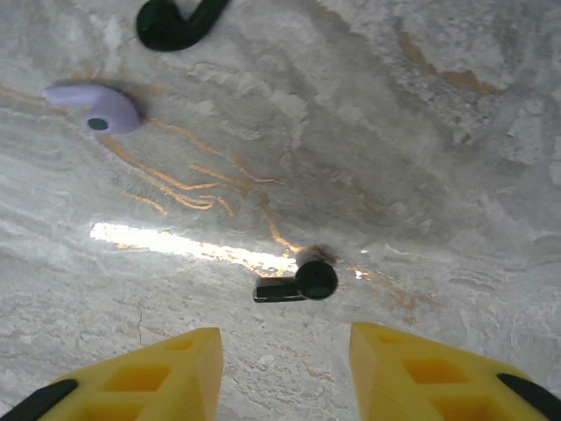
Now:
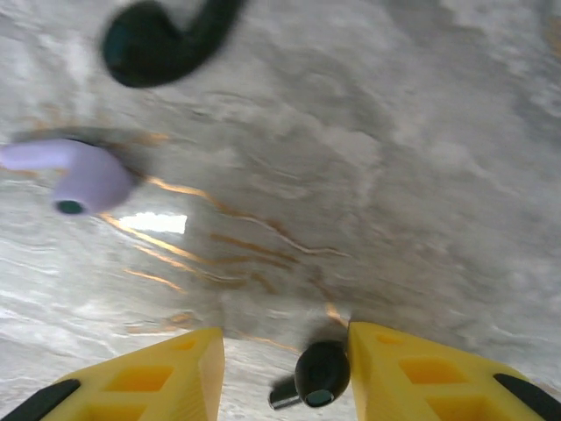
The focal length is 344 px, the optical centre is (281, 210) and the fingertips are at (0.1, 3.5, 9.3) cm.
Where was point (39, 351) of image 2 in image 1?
[39, 266]
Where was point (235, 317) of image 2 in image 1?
[203, 235]
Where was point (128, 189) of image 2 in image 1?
[136, 125]
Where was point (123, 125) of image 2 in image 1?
[136, 80]
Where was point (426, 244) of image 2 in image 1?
[338, 177]
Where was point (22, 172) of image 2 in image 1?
[56, 110]
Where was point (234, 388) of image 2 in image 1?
[196, 301]
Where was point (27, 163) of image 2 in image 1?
[66, 99]
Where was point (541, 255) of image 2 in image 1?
[412, 189]
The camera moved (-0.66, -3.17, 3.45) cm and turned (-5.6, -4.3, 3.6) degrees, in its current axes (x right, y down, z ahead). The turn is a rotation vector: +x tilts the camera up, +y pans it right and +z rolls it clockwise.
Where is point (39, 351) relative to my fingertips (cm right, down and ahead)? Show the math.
In image 1: (39, 266)
Lens distortion: small
Corrected for the turn = (39, 266) rotated by (5.6, 4.3, -3.6) degrees = (81, 243)
Shift in y = 243 - 351 = -108 px
Pixels from centre = 243 - 210 = 33 px
Depth = (focal length × move down - pixels from centre × move ahead) / shift = (344 × (-3.17) - 33 × 3.45) / (-108) = (-1090.48 - 113.85) / (-108) = -1204.33 / (-108) = 11.2 cm
Right of the camera = (x - centre x) × depth / focal length = (39 - 281) × 11.2 / 344 = -7.9 cm
Down from the camera = (y - centre y) × depth / focal length = (351 - 210) × 11.2 / 344 = 4.6 cm
Offset = (right, down, depth) - fingertips = (-7.9, 4.6, 11.2) - (0.1, 3.5, 9.3) = (-8.0, 1.1, 1.9) cm
Between the fingers? no
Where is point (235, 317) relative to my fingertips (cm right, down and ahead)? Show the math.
In image 1: (203, 235)
Lens distortion: small
Corrected for the turn = (203, 235) rotated by (5.6, 4.3, -3.6) degrees = (231, 205)
Shift in y = 205 - 317 = -112 px
Pixels from centre = 205 - 210 = -5 px
Depth = (focal length × move down - pixels from centre × move ahead) / shift = (344 × (-3.17) - (-5) × 3.45) / (-112) = (-1090.48 - (-17.25)) / (-112) = -1073.23 / (-112) = 9.6 cm
Right of the camera = (x - centre x) × depth / focal length = (235 - 281) × 9.6 / 344 = -1.3 cm
Down from the camera = (y - centre y) × depth / focal length = (317 - 210) × 9.6 / 344 = 3.0 cm
Offset = (right, down, depth) - fingertips = (-1.3, 3.0, 9.6) - (0.1, 3.5, 9.3) = (-1.4, -0.5, 0.3) cm
Between the fingers? yes
